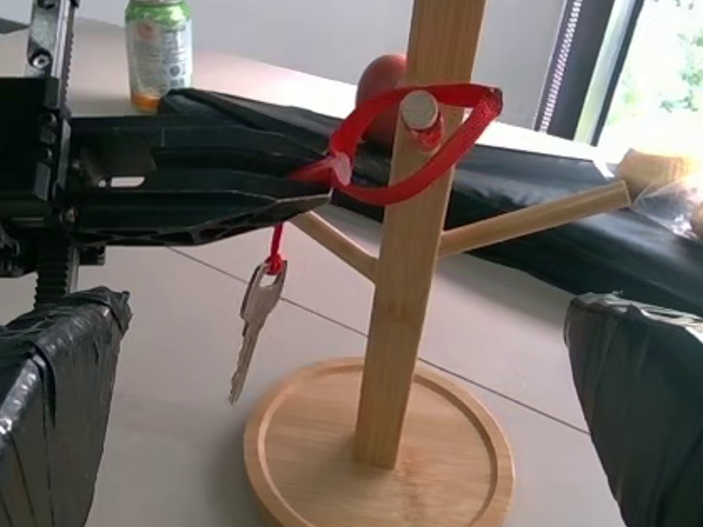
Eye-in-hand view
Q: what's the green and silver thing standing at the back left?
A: it's a drink can.
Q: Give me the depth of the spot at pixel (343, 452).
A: 30.0 cm
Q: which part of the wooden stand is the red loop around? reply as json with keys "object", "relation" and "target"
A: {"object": "red loop", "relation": "around", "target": "peg near the top of the wooden stand"}
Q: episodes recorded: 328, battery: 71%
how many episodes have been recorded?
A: 328 episodes
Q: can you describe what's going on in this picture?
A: a black gripper is holding a red strap with a key dangling from it, right by a wooden stand with several pegs. the stand sits on a light tabletop, and there's a can, something round and red, and some black covered stuff in the background. a bright window is at the upper right.
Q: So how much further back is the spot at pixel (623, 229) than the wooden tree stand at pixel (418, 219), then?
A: 27.0 cm
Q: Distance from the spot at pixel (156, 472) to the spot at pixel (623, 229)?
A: 36.3 cm
